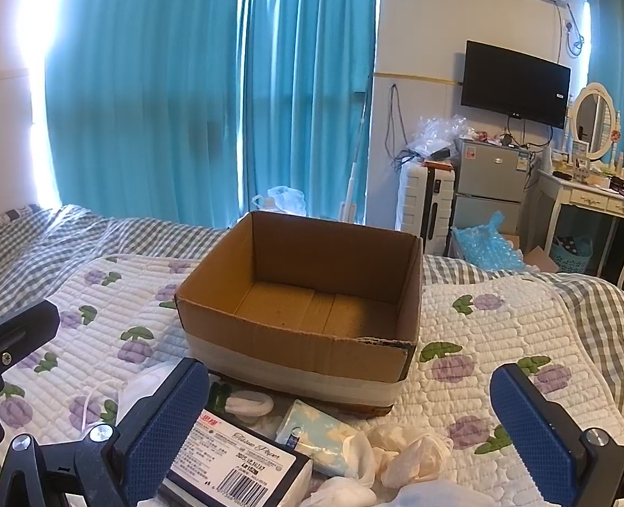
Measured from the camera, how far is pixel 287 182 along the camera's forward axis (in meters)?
2.40

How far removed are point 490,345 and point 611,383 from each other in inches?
6.38

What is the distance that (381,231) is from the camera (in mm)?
406

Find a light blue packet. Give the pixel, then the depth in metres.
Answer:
(317,436), 0.259 metres

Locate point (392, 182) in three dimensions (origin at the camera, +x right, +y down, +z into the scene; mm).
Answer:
(526, -468, 2147)

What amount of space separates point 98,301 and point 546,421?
54.8 centimetres

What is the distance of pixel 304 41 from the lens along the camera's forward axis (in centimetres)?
196.0

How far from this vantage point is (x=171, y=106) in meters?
1.53

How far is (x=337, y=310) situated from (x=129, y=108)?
4.573ft

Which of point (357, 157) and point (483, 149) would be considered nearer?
point (483, 149)

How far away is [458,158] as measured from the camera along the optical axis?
5.480ft

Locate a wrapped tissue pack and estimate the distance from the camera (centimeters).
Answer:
[238, 477], 19.7 centimeters

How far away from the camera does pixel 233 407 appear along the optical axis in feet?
0.96

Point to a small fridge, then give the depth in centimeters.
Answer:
(489, 187), 165.3 centimeters

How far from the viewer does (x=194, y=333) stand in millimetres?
303

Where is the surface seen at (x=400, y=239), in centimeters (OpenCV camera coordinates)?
(10.8, -1.8, 40.4)

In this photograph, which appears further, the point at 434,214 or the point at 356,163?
the point at 356,163

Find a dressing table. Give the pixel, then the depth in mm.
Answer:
(599,204), 1407 mm

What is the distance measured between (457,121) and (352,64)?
0.81 meters

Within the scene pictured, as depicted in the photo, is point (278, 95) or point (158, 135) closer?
point (158, 135)

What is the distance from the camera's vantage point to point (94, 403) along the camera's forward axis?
29.1cm
